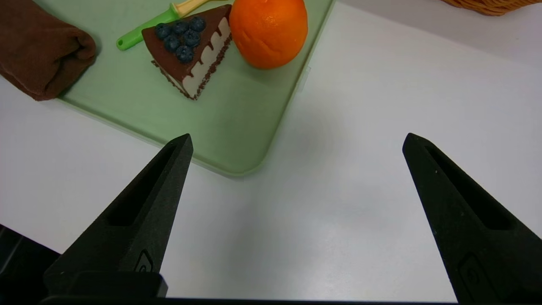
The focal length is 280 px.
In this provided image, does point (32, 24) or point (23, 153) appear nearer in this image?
point (32, 24)

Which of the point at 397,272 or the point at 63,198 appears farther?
the point at 63,198

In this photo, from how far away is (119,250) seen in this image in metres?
0.067

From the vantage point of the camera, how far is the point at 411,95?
0.943 ft

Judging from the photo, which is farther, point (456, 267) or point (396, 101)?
point (396, 101)

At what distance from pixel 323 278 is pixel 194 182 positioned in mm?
159

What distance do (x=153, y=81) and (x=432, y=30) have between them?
1.018 ft

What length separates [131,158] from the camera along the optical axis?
0.290m

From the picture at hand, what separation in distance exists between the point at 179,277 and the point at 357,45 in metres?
0.304

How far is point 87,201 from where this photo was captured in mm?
285

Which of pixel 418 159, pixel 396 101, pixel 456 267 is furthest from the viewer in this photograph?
pixel 396 101

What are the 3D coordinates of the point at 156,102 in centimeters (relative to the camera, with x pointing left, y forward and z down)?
(12.7, 29.7, -5.6)

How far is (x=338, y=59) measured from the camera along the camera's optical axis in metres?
0.297

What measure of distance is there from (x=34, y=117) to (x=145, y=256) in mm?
328

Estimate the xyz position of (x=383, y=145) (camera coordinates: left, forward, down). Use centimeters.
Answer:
(-11.3, 28.0, -0.9)

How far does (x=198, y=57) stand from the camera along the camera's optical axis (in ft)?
0.842

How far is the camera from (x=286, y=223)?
0.896ft

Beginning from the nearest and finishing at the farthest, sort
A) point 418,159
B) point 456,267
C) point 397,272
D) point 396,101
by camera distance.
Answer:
point 456,267, point 418,159, point 397,272, point 396,101

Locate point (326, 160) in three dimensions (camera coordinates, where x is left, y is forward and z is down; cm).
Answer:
(-5.4, 28.1, 0.7)

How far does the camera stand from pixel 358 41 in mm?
299

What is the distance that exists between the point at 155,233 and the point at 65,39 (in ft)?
0.936

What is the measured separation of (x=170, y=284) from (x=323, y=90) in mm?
250

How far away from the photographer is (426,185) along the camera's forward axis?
96mm
